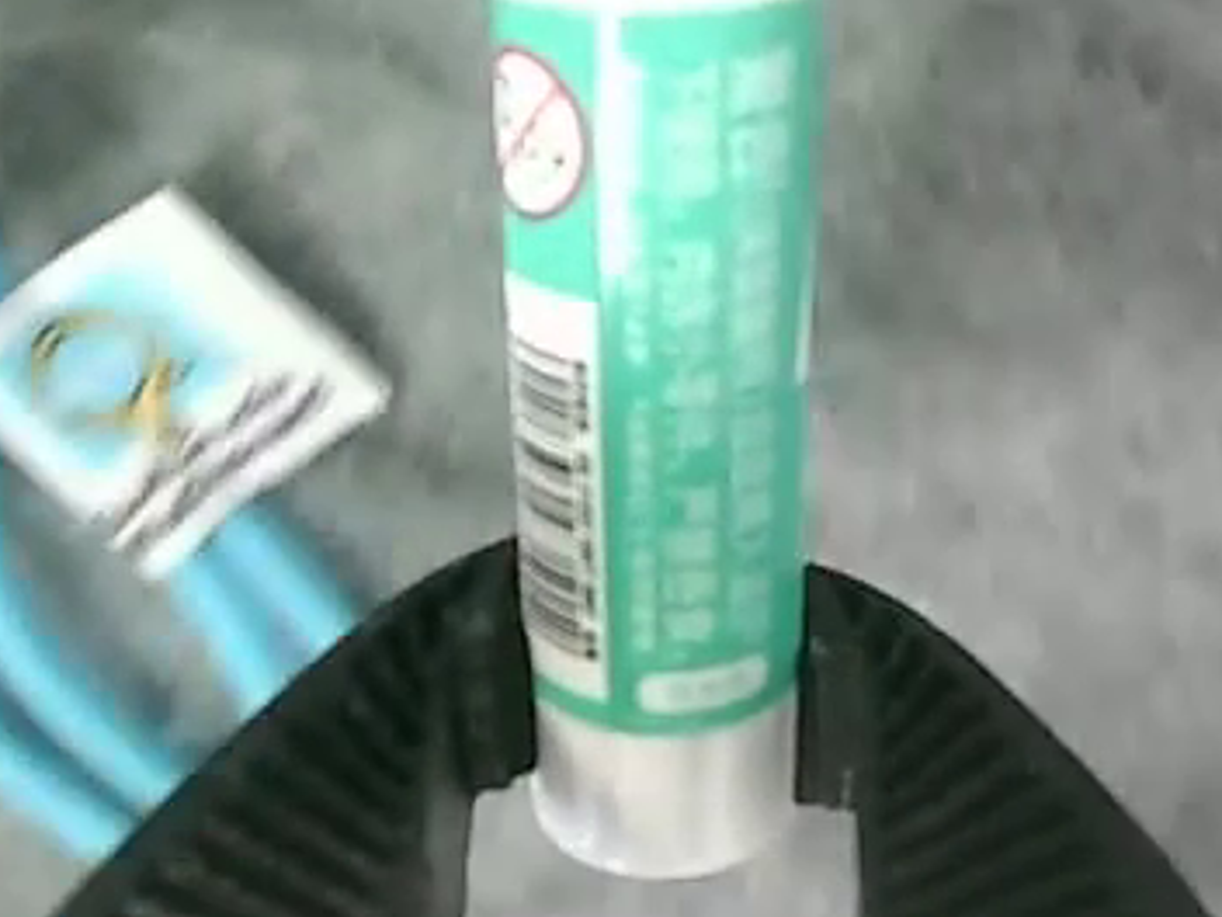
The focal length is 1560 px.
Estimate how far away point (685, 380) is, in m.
0.101
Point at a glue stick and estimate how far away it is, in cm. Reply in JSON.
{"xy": [650, 189], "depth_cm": 9.5}
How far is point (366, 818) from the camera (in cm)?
9.7
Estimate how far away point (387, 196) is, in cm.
14.7
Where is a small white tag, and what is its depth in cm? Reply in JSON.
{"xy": [157, 422], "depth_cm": 14.9}
